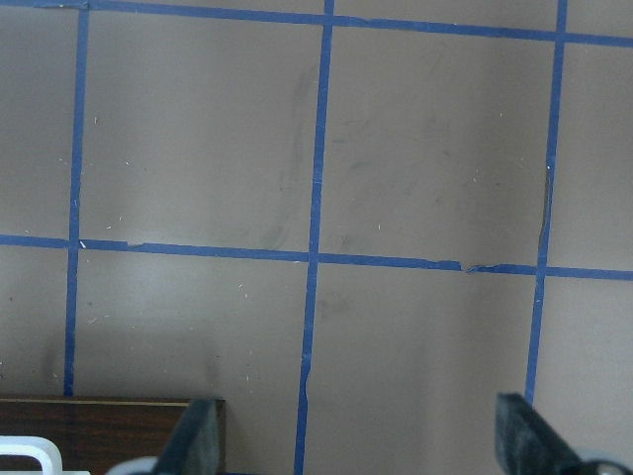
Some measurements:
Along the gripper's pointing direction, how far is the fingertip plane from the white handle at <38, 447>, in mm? 173 millimeters
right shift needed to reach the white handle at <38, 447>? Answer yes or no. No
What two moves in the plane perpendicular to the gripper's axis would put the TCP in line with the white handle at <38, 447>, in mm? Left: 227 millimeters; down: 120 millimeters
